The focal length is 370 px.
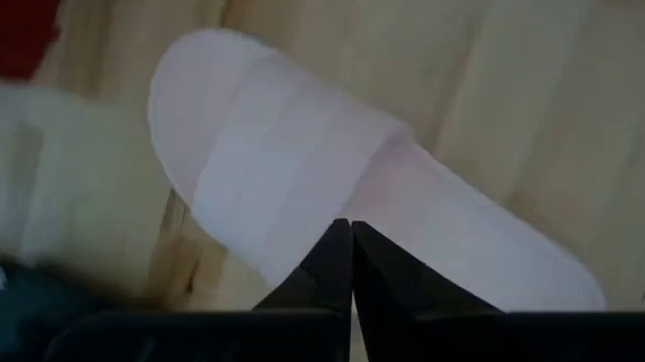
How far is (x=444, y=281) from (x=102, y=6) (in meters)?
0.245

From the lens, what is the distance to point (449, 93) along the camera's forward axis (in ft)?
0.668

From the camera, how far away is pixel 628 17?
0.632 ft

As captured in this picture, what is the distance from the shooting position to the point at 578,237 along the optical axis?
206 millimetres

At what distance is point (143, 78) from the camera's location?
0.217m

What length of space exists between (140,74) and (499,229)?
22.6 centimetres

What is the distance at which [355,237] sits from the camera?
91 millimetres

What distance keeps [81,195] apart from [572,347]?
26.1cm

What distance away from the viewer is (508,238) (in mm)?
204

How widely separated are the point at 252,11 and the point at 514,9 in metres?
0.144

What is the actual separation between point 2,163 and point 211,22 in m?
0.164

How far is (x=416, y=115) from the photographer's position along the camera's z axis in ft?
0.676

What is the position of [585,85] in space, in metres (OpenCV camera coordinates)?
(0.141, -0.051, 0.197)

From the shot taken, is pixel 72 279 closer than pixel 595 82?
No

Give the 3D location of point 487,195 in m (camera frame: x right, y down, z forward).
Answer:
(0.093, 0.008, 0.208)

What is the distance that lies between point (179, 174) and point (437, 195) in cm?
14.9

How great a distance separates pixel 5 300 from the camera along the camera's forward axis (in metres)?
0.218

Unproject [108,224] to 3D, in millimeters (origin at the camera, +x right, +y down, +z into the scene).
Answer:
(-135, 27, 228)

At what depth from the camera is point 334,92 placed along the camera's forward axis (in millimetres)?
207

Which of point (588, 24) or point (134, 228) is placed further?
point (134, 228)
